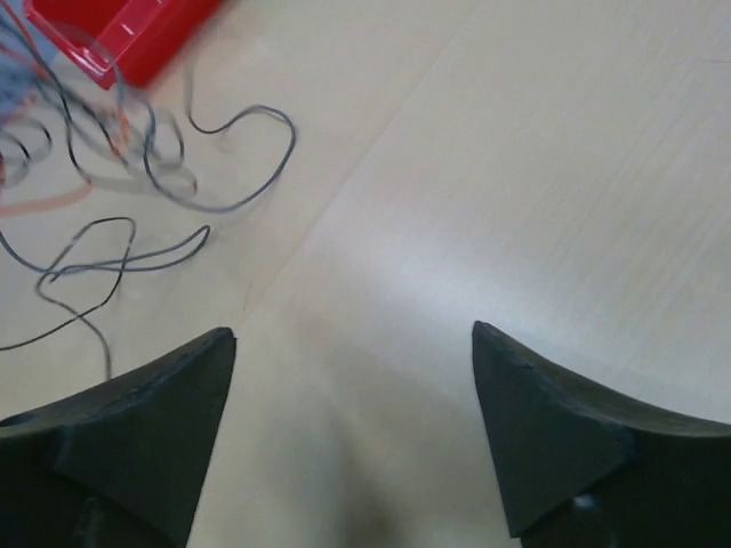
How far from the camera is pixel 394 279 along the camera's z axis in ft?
0.58

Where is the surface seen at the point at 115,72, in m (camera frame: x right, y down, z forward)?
(-0.191, -0.155, 0.338)

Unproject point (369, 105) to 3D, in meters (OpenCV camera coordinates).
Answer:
(0.001, -0.082, 0.216)

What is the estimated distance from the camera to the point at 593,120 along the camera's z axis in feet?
0.52

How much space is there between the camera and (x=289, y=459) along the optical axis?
0.559 ft

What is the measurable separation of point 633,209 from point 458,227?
0.06m

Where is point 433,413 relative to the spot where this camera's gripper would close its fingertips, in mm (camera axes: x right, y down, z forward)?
(27, 26, 1)

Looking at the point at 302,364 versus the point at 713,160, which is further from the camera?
the point at 302,364

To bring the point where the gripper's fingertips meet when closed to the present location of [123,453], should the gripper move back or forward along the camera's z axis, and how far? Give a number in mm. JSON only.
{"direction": "back", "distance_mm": 67}

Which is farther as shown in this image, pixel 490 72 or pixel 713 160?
pixel 490 72

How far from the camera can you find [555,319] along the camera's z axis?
5.58 inches

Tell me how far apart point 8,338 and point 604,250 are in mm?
369

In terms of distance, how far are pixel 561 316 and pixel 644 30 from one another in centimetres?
11.1

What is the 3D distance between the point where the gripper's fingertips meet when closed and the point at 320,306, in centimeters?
4.2

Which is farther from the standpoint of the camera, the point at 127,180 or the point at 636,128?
the point at 127,180

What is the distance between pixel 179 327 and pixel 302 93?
0.459 ft

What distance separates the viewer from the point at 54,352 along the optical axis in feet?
0.90

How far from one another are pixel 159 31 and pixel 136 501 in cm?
35.3

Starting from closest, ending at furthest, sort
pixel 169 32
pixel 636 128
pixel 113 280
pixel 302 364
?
pixel 636 128 < pixel 302 364 < pixel 113 280 < pixel 169 32

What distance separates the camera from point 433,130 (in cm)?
19.2

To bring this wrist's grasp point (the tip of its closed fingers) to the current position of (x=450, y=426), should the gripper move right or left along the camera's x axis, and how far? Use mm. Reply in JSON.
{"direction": "right", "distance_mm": 32}

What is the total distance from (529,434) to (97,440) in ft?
0.28

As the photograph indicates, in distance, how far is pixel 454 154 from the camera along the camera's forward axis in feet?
0.60

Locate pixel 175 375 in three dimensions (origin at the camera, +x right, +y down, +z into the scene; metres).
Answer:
(-0.044, 0.023, 0.103)

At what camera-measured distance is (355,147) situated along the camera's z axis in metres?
0.21

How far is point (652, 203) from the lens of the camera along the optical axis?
140 mm

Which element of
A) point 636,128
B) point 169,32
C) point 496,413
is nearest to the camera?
point 496,413
